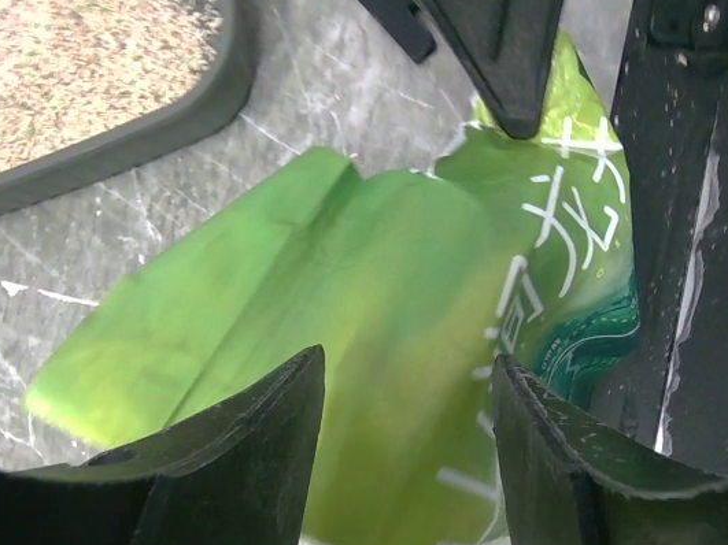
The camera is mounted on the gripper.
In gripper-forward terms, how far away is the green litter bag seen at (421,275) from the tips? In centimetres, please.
about 2.6 centimetres
